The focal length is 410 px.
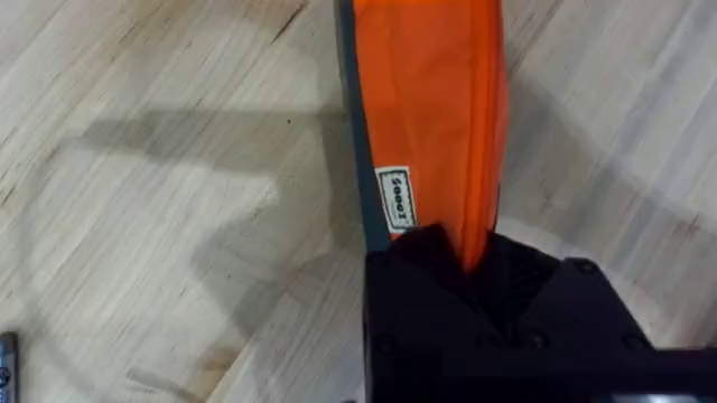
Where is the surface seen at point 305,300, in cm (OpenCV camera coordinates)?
(-3.1, 5.8, 24.9)

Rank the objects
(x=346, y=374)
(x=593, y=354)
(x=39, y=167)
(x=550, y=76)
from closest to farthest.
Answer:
(x=593, y=354)
(x=39, y=167)
(x=346, y=374)
(x=550, y=76)

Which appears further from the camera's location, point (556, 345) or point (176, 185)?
point (176, 185)

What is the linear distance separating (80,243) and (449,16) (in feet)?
0.711

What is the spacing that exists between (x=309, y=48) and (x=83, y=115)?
12.8cm

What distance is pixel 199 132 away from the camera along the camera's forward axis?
0.752 feet

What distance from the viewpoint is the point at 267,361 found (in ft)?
0.802

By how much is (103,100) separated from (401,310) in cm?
19.2

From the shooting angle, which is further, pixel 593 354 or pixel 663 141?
pixel 663 141

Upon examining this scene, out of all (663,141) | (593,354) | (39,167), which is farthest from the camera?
(663,141)

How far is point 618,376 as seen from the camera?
4.00 inches

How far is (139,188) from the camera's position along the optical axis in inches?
8.76

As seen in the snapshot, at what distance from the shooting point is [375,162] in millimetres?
205

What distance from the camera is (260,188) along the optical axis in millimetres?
239

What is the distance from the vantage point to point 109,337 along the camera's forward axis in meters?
0.222

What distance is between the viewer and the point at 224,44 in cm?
23.1

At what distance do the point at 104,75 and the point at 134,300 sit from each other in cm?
12.2

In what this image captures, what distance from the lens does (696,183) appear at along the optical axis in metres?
0.327

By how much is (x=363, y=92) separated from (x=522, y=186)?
146 millimetres

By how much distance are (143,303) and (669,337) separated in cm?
38.5

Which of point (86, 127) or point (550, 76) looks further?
point (550, 76)

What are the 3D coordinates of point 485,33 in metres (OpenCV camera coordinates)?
(0.054, -0.072, 0.171)

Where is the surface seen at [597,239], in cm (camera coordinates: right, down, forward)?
(18.0, 2.5, 30.4)
